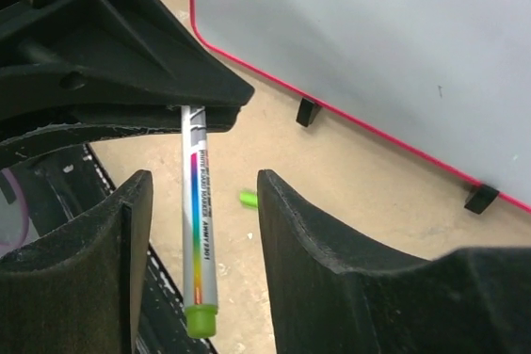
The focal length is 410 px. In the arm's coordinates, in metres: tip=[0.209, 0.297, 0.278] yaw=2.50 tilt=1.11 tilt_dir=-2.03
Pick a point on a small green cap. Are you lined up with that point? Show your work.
Small green cap: at (200, 313)
Where the gripper would land if it went straight down: (204, 176)
Gap right in the image ≈ 0.008 m
Gap up in the image ≈ -0.041 m
Image right, in the arm's axes = (cos(yaw), sin(yaw)) = (cos(2.50), sin(2.50)) = (-0.801, 0.598)
Image up, in the arm's axes = (-sin(yaw), cos(yaw)) = (-0.598, -0.801)
Move = gap right * image right + gap up * image up = 0.008 * (-0.801, 0.598) + (-0.041) * (-0.598, -0.801) = (0.018, 0.038) m
Target = tip + move = (0.209, 0.297) + (0.018, 0.038) = (0.227, 0.335) m
Distance to move = sqrt(0.018^2 + 0.038^2) = 0.042 m
Lined up (within 0.02 m)? 0.042 >= 0.02, so no
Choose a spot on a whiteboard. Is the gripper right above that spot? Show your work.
Whiteboard: at (413, 9)
Where the gripper would land if it went straight down: (204, 176)
Gap right in the image ≈ 0.095 m
Gap up in the image ≈ 0.121 m
Image right, in the arm's axes = (cos(yaw), sin(yaw)) = (cos(2.50), sin(2.50)) = (-0.801, 0.598)
Image up, in the arm's axes = (-sin(yaw), cos(yaw)) = (-0.598, -0.801)
Move = gap right * image right + gap up * image up = 0.095 * (-0.801, 0.598) + 0.121 * (-0.598, -0.801) = (-0.148, -0.040) m
Target = tip + move = (0.209, 0.297) + (-0.148, -0.040) = (0.061, 0.257) m
Distance to move = sqrt((-0.148)^2 + (-0.040)^2) = 0.153 m
Lined up (within 0.02 m)? 0.153 >= 0.02, so no
